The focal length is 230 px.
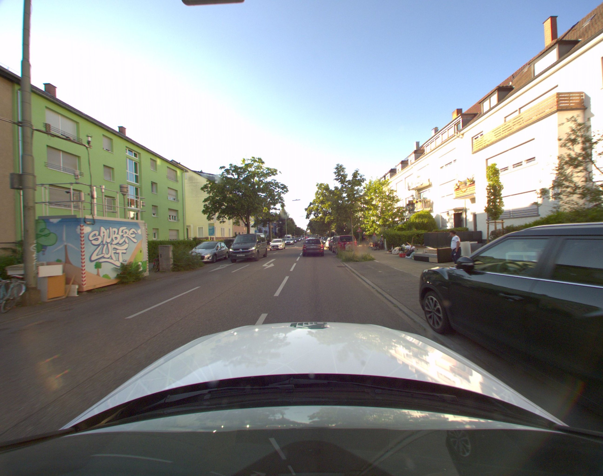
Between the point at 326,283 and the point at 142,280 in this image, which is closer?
the point at 326,283

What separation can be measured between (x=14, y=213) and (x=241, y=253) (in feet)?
46.7

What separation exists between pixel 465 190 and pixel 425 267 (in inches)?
743

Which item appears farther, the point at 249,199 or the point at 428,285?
the point at 249,199

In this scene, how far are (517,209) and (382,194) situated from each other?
50.4ft

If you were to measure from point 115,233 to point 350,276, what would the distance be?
8.92 m

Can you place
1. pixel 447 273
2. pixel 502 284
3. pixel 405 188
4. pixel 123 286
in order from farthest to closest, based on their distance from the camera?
pixel 405 188, pixel 123 286, pixel 447 273, pixel 502 284

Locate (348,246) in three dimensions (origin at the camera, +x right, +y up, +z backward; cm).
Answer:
(317, -72, -1678)

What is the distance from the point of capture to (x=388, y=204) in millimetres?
30475

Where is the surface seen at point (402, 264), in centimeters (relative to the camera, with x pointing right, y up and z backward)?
(473, -136, -1105)

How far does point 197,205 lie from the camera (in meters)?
42.1

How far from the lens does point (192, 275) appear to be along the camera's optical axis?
1024 centimetres

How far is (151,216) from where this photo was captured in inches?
1031

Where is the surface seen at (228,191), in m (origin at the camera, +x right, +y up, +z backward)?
(-7.88, 4.56, -23.11)

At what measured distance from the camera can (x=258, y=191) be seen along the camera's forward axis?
2840 centimetres

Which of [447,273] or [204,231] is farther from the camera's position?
[204,231]

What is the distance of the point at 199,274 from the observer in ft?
34.6

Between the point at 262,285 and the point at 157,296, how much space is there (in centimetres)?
289

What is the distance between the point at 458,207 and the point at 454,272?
21.7 meters

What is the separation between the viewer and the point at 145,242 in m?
9.74

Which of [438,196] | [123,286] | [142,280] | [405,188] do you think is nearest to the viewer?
[123,286]

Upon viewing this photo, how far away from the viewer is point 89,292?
286 inches

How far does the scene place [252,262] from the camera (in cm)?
1457
